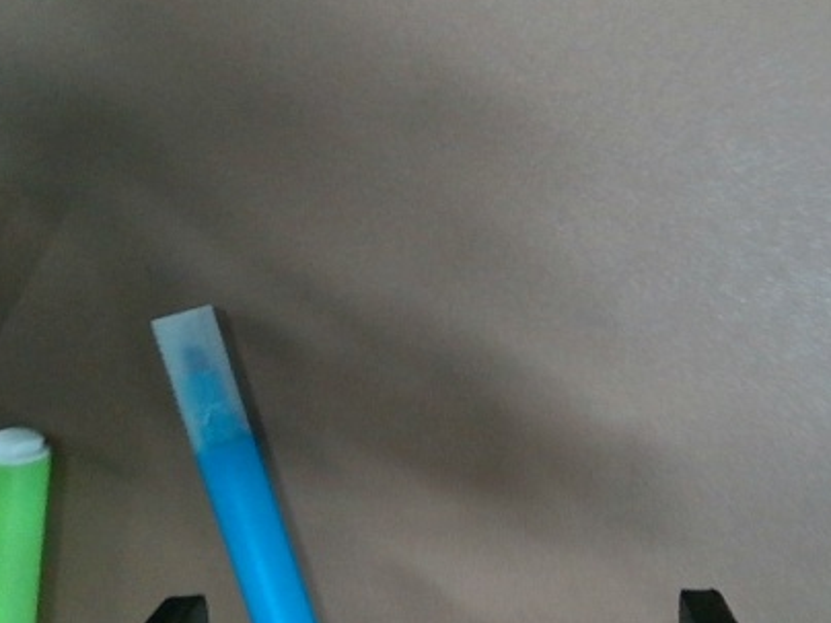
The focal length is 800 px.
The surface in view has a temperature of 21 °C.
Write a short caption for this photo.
A blue marker and part of a green one on a plain greyish-brown surface.
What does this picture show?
It shows a blue marker with a translucent cap and a green, pen-like object with a white end lying on a greyish-brown surface, with the black tips of a gripper at the bottom edge.
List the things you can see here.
A blue marker, a green pen-like object with a white end, two black gripper tips and a plain surface.
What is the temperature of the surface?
The surface is at 21 °C.
How far in front of the tool tip does the blue marker near (256, 547) sit along the tool axis, ignoring sideways offset? No need to be exact. Write numbers in words.
Four centimetres.
Relative to where the hand is now, is the blue marker near (256, 547) left or right?
Left.
